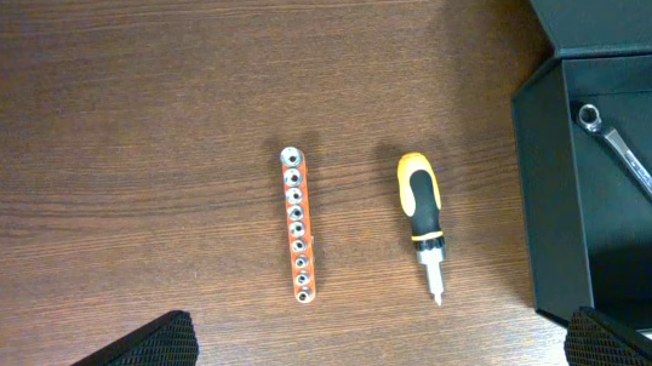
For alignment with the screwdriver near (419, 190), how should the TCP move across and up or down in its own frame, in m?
0.027 to the right, 0.057 down
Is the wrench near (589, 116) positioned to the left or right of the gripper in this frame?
right
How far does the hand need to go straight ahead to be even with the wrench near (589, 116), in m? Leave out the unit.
0.255
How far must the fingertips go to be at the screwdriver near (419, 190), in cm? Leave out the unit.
20.4
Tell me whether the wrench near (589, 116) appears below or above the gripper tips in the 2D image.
above
